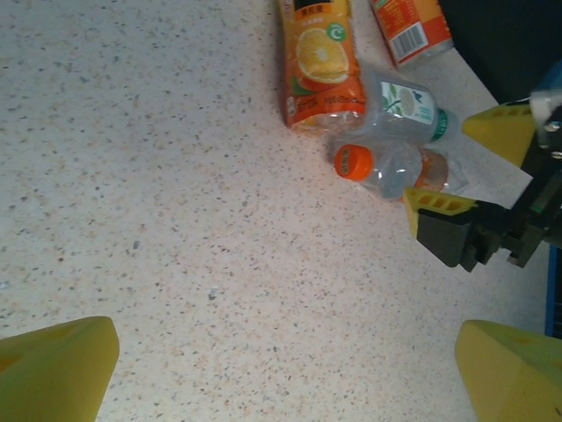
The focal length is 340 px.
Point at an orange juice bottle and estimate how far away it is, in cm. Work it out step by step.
Location: (325, 96)
Endpoints: (286, 67), (357, 63)
Size in the image = sqrt((357 - 286)**2 + (67 - 63)**2) = 71 px
Real size ~ 5.5 cm
Distance from the camera = focal length * real size / size in the image = 340 * 5.5 / 71 = 26.3 cm
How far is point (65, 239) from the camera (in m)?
0.195
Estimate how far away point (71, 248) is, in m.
0.196
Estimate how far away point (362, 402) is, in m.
0.324
